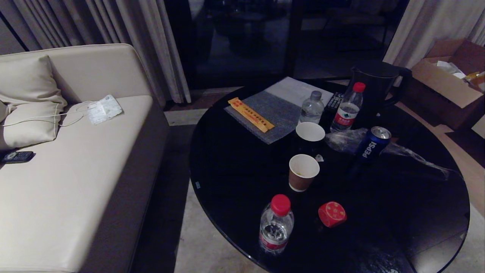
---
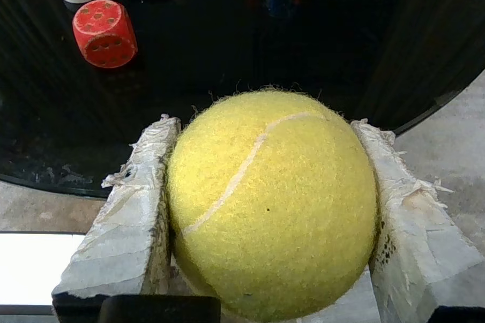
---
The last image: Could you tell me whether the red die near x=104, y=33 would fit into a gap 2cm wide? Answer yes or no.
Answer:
no
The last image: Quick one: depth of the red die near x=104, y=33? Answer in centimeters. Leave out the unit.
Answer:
31.8
